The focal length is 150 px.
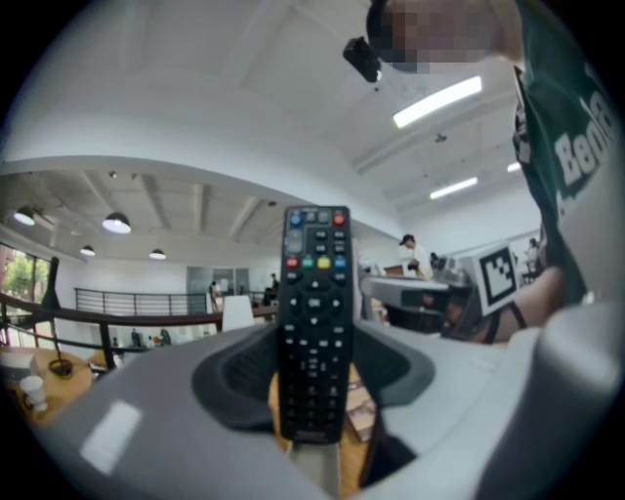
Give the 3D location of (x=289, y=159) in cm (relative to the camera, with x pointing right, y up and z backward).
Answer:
(-31.9, 118.6, -173.5)

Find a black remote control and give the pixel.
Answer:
(315, 332)

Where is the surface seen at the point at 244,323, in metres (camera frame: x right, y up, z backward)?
(-0.323, -0.342, -0.609)

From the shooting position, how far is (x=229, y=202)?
13.428 ft

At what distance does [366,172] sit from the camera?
9.756 ft

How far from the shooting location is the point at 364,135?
231.1 cm

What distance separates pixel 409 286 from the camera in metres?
0.129

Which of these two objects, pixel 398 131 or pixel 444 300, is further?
pixel 398 131

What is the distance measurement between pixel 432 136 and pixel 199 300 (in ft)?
29.748

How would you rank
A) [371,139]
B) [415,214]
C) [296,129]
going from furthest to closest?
[415,214] → [371,139] → [296,129]

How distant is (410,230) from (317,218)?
5.653 m

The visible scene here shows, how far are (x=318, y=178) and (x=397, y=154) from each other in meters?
1.880

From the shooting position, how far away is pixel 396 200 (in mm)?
4036

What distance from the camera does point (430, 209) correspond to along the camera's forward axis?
420.7cm

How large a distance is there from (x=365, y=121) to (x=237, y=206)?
4210mm

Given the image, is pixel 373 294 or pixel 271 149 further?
pixel 271 149

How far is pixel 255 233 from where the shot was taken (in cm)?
615.2

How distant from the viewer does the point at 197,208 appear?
12.285ft
